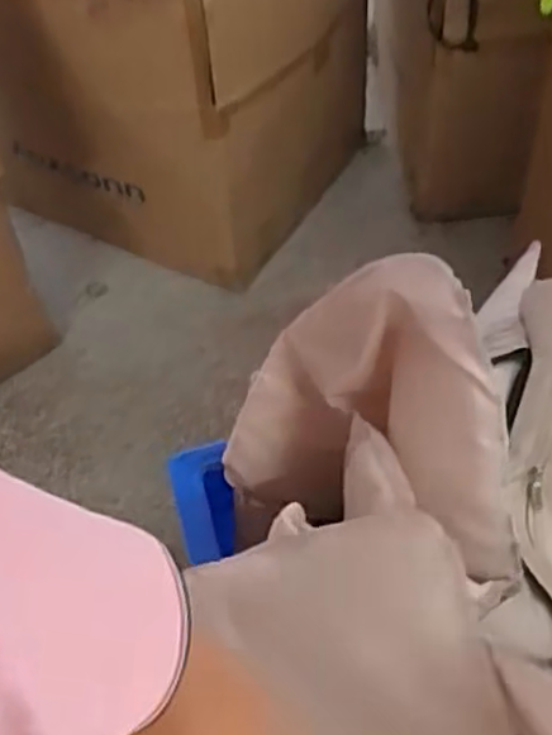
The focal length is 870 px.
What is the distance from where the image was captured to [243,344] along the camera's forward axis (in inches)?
55.33

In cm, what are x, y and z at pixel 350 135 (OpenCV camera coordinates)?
(13.7, -42.9, 166.7)

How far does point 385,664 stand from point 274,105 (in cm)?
103.6

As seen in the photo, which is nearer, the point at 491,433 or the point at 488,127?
the point at 491,433

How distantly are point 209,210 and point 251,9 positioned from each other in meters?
0.315

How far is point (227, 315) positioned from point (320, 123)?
41.4 cm

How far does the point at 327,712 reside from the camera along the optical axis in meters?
0.476

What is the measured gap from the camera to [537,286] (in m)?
0.731

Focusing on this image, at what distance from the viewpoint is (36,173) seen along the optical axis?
4.918 feet

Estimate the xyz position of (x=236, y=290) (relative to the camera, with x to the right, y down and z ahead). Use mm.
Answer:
(-67, -126, 1457)

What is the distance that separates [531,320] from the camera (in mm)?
725

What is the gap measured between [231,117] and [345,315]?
0.772 metres

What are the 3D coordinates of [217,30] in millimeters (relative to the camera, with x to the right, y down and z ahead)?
(-74, -415, 1112)

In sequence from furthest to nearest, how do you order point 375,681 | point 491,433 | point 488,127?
point 488,127 → point 491,433 → point 375,681

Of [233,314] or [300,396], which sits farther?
[233,314]

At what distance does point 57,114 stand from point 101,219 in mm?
199

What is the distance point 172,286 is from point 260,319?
0.177 metres

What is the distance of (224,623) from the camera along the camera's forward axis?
51.0 cm

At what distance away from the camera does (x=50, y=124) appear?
138.0 cm

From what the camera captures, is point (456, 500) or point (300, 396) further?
point (300, 396)

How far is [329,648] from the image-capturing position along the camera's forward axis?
0.490m

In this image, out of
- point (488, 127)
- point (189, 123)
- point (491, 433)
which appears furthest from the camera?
point (488, 127)

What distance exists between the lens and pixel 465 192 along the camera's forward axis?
1497 mm
